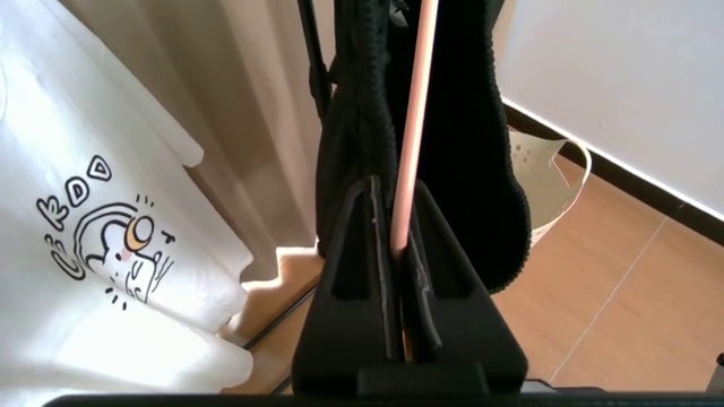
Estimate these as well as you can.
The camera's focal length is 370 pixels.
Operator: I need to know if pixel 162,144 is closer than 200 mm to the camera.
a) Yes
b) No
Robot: b)
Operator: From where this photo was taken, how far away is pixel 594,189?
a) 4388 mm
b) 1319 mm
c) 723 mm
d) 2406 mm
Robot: b)
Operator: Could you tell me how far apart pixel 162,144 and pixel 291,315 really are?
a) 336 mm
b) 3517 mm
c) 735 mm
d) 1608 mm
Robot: c)
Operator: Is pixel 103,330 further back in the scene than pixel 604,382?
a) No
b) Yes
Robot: a)
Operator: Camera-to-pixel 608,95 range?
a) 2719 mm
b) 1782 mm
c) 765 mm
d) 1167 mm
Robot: d)
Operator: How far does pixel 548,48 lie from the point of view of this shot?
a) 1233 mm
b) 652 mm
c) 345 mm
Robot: a)
